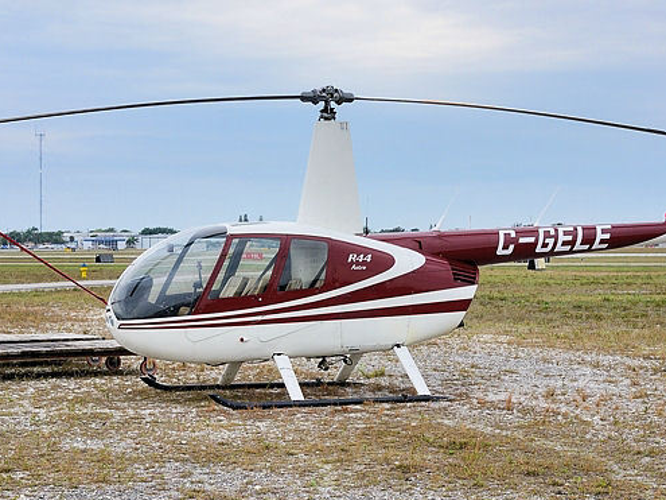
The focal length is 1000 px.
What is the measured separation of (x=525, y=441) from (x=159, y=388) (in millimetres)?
5204

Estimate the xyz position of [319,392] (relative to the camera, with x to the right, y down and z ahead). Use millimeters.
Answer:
(-178, 1878, 13248)

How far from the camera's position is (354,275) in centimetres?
1218

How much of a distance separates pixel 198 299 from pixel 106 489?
403cm

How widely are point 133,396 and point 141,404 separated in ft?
2.20

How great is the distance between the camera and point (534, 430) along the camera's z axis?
34.2 ft

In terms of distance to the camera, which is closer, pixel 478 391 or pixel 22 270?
pixel 478 391

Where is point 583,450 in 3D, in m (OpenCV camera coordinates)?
(2.33, 1.86, 9.37)

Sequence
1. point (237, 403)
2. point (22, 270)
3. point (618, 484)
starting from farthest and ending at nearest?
point (22, 270) > point (237, 403) > point (618, 484)

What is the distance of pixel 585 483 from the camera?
8.03 m

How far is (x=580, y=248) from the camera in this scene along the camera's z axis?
46.4 feet

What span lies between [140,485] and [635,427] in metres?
5.37

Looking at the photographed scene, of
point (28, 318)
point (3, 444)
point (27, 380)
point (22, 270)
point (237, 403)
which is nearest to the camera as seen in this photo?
point (3, 444)

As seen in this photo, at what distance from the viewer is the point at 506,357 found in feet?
54.9

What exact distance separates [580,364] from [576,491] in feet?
26.9

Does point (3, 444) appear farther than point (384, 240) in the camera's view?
No

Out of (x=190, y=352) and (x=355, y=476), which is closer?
(x=355, y=476)

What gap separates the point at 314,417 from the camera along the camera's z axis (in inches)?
438

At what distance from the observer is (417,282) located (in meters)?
12.6

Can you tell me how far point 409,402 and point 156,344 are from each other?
3.11 m

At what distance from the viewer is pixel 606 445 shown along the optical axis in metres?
9.60

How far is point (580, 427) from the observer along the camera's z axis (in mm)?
10526

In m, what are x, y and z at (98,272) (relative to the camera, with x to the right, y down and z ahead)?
(-12.54, 1.23, 53.73)
